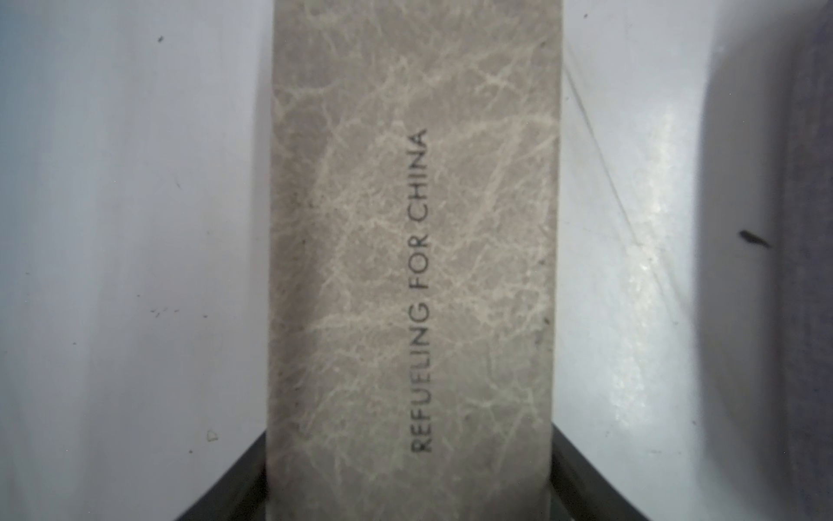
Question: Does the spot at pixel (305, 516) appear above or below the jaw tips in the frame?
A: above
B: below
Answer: B

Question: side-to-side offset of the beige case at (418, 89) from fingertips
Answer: 0.001 metres right.

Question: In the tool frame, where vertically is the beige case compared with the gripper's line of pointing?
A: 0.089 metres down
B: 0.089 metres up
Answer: B

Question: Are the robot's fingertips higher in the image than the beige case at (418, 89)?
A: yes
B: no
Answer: B

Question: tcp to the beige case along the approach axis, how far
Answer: 0.007 metres.

